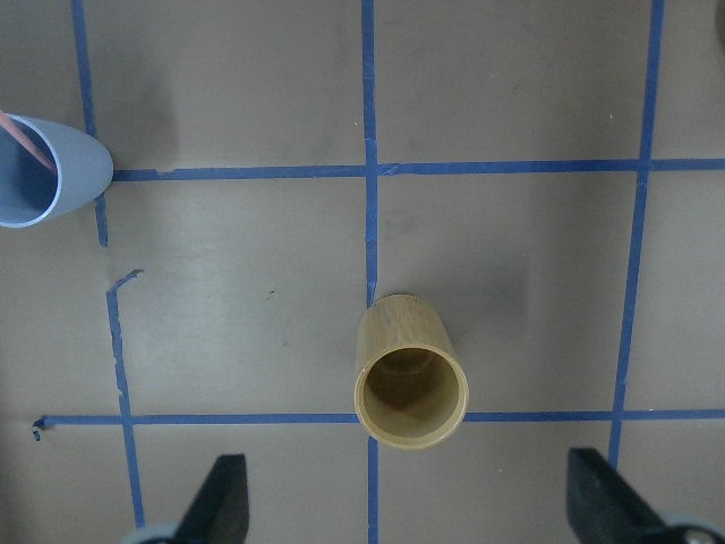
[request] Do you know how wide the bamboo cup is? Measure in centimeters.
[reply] 7.6
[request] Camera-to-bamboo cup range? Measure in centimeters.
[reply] 45.8
